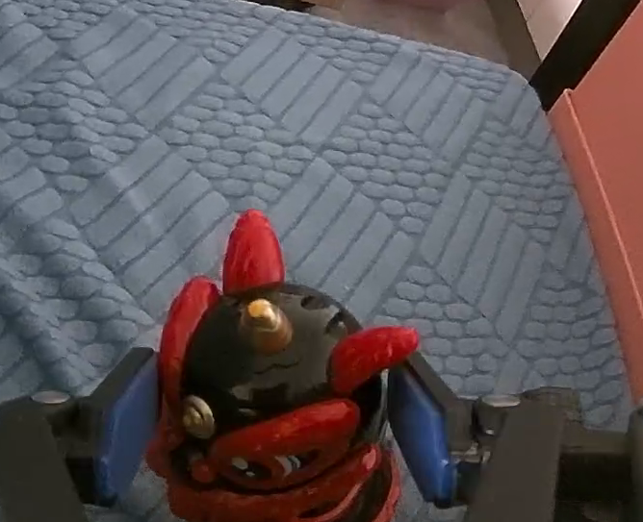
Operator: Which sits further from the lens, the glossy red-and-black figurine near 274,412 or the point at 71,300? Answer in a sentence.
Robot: Between the point at 71,300 and the glossy red-and-black figurine near 274,412, the object deeper in the scene is the point at 71,300.
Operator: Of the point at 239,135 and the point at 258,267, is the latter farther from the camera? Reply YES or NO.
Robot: NO
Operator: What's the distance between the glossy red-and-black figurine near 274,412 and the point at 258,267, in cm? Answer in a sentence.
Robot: The distance separating the glossy red-and-black figurine near 274,412 and the point at 258,267 is roughly 3.4 cm.
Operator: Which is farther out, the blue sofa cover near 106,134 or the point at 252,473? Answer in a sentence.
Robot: Between the blue sofa cover near 106,134 and the point at 252,473, the more distant from the lens is the blue sofa cover near 106,134.
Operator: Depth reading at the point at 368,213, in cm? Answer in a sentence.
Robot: The camera is separated from the point at 368,213 by 33.6 cm.
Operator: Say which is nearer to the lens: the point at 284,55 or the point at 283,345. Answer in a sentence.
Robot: For the point at 284,55 versus the point at 283,345, closer to the camera is the point at 283,345.
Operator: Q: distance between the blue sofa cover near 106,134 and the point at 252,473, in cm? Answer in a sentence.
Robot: The estimated distance from the point at 252,473 to the blue sofa cover near 106,134 is 20.7 cm.
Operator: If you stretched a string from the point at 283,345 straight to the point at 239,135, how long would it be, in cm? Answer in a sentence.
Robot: The point at 283,345 and the point at 239,135 sit about 20.8 cm from each other.
